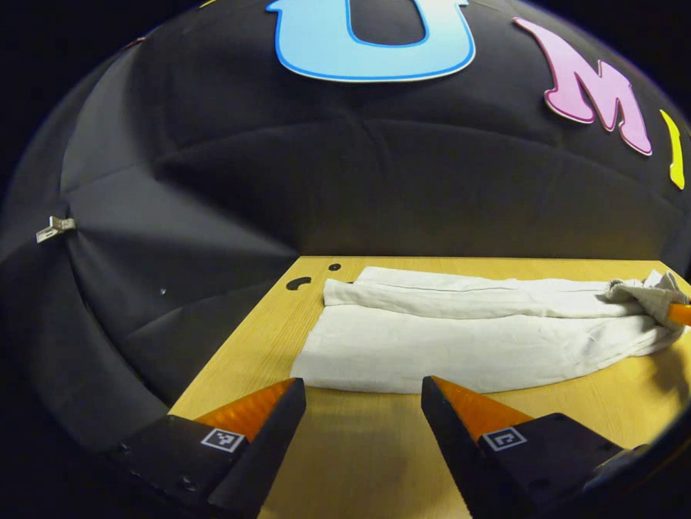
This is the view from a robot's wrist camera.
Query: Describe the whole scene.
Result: A pale, folded piece of fabric lies across a light wooden table, with its right end bunched up beside an orange-tipped tool. Two black and orange gripper fingers with square markers reach in from the bottom. Behind the table hangs a black cloth backdrop decorated with colorful letters in blue, pink and yellow.
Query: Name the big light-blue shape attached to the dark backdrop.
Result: A letter U
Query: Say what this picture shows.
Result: A gripper's view of a whitish folded cloth item on a wooden table in front of a black backdrop with colorful letters.
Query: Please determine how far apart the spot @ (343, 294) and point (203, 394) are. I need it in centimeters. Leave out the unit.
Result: 23.7
